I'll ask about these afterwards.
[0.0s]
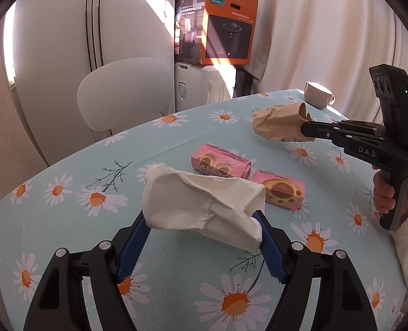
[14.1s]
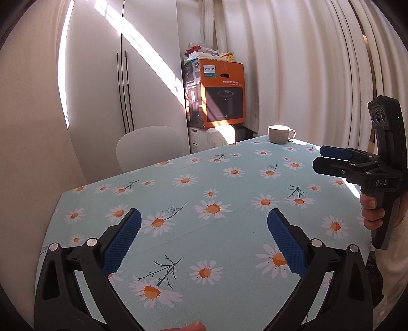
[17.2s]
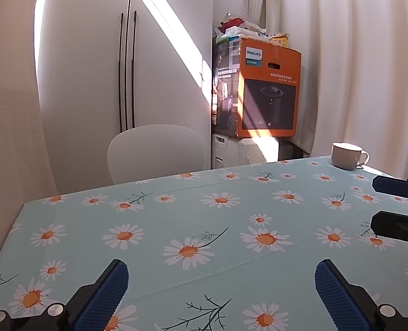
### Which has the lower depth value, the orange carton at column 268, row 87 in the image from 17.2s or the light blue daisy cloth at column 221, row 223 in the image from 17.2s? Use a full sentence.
Between the orange carton at column 268, row 87 in the image from 17.2s and the light blue daisy cloth at column 221, row 223 in the image from 17.2s, the one closer to the camera is the light blue daisy cloth.

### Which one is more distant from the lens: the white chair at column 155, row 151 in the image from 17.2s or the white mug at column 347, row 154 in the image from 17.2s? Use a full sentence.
In terms of distance to the camera, between the white chair at column 155, row 151 in the image from 17.2s and the white mug at column 347, row 154 in the image from 17.2s the larger belongs to the white chair.

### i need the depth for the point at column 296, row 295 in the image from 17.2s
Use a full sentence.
Judging by eye, the point at column 296, row 295 in the image from 17.2s is 19.3cm from the camera.

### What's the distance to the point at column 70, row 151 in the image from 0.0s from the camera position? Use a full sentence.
The point at column 70, row 151 in the image from 0.0s sits 79.8cm from the camera.

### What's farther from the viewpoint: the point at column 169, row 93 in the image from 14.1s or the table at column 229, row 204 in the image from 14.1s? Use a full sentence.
From the camera's viewpoint, the farther of the point at column 169, row 93 in the image from 14.1s and the table at column 229, row 204 in the image from 14.1s is the point at column 169, row 93 in the image from 14.1s.

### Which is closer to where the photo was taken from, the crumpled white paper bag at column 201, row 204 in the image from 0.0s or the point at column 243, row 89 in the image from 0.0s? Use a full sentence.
Comparing the crumpled white paper bag at column 201, row 204 in the image from 0.0s with the point at column 243, row 89 in the image from 0.0s, the nearer to the camera is the crumpled white paper bag at column 201, row 204 in the image from 0.0s.

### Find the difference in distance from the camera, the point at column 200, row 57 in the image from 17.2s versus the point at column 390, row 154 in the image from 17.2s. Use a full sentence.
How much farther the point at column 200, row 57 in the image from 17.2s is than the point at column 390, row 154 in the image from 17.2s from the camera: 43.1cm.

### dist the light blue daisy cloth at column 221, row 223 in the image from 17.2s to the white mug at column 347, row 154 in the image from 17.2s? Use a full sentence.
Measured point to point, the light blue daisy cloth at column 221, row 223 in the image from 17.2s and the white mug at column 347, row 154 in the image from 17.2s are 49.4cm apart.

